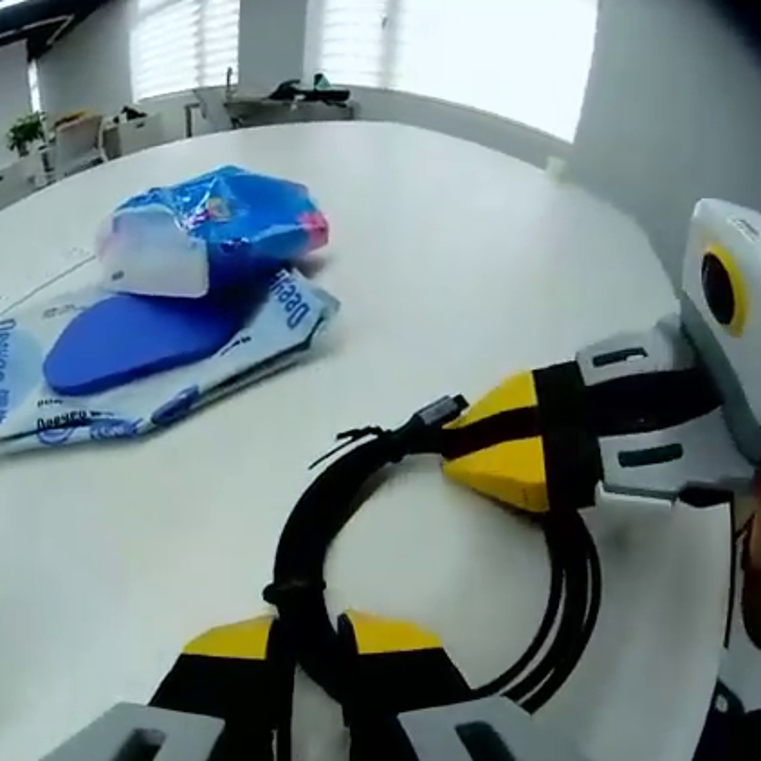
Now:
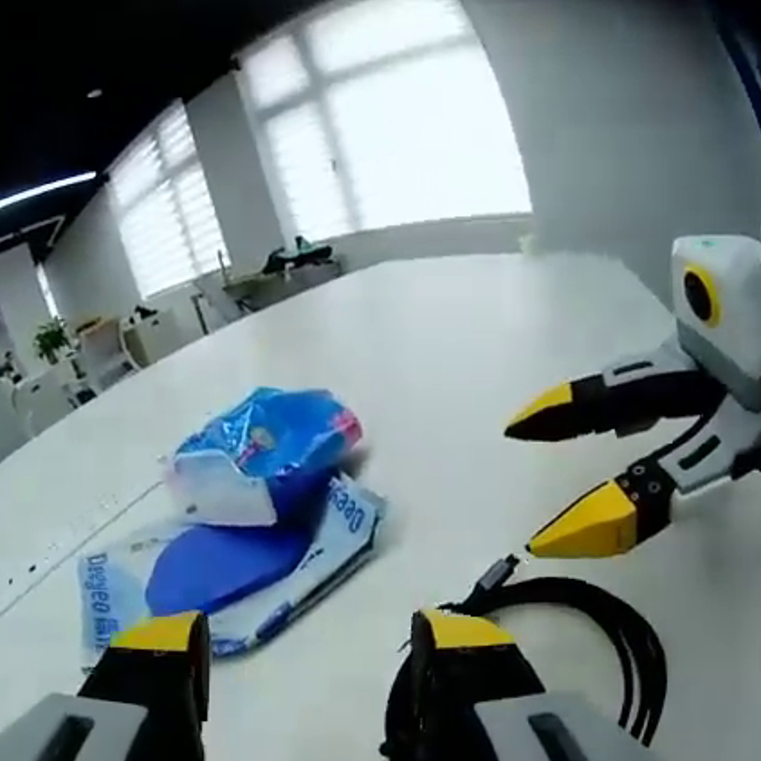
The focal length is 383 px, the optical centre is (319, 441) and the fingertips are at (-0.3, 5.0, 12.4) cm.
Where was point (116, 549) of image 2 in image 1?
[27, 315]
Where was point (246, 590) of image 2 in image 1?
[153, 367]
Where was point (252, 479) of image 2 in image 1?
[193, 240]
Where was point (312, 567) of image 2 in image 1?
[235, 354]
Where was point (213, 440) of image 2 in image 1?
[163, 199]
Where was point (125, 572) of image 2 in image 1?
[30, 339]
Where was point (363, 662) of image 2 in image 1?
[266, 473]
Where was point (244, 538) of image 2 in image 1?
[166, 311]
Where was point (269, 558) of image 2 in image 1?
[188, 336]
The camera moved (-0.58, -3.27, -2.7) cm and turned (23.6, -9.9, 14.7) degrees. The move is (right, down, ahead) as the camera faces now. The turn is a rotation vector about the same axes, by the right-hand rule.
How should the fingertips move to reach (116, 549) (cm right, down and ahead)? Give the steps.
Match in image 1: (27, 315)
Lens distortion: too large to triangulate
Depth by eye ≈ 25.7 cm
Right of the camera ≈ -15.6 cm
Down from the camera ≈ 8.3 cm
From the fingertips = (right, down, depth) - fingertips = (-15.6, 8.3, 25.7) - (-0.3, 5.0, 12.4) = (-15.3, 3.3, 13.3) cm
Between the fingers? no
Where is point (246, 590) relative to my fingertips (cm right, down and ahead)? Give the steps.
Match in image 1: (153, 367)
Lens distortion: too large to triangulate
Depth by eye ≈ 21.9 cm
Right of the camera ≈ -4.5 cm
Down from the camera ≈ 9.1 cm
From the fingertips = (right, down, depth) - fingertips = (-4.5, 9.1, 21.9) - (-0.3, 5.0, 12.4) = (-4.2, 4.1, 9.5) cm
Between the fingers? no
